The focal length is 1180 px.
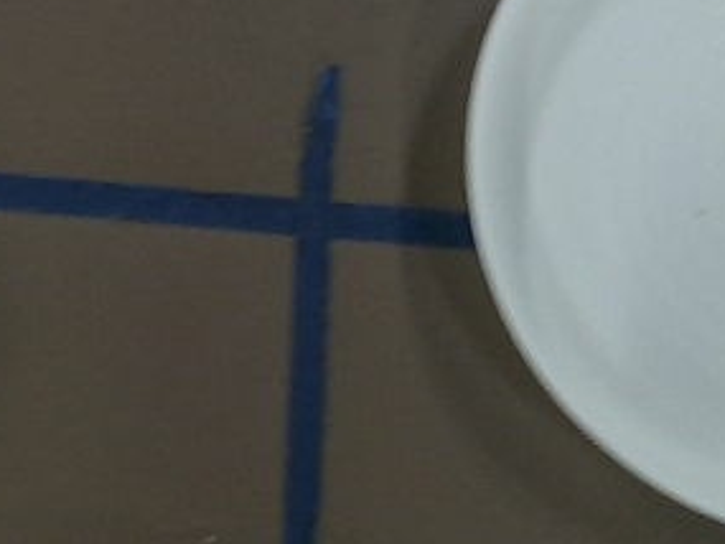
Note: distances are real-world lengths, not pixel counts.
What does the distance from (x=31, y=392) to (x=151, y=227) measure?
2.07 inches

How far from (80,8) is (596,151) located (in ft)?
0.454

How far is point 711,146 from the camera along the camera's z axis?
1.059ft

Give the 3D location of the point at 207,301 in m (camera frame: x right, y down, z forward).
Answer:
(-0.040, 0.007, 0.302)

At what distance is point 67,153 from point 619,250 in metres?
0.144

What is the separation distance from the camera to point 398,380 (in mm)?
308

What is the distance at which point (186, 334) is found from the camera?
0.987ft

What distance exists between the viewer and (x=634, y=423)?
31.0 centimetres

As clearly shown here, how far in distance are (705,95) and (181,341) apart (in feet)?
0.492

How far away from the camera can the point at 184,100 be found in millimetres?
307

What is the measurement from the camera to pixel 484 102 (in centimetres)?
30.0

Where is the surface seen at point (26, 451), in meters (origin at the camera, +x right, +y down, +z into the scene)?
(-0.085, 0.045, 0.291)

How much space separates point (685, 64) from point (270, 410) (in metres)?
0.140

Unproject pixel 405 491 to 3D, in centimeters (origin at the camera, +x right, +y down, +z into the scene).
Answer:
(1.1, 5.7, 30.5)

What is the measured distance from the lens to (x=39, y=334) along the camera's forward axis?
295mm

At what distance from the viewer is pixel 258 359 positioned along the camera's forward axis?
30.3cm

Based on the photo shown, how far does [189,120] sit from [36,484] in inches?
4.00

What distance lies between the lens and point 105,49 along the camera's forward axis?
1.003 feet
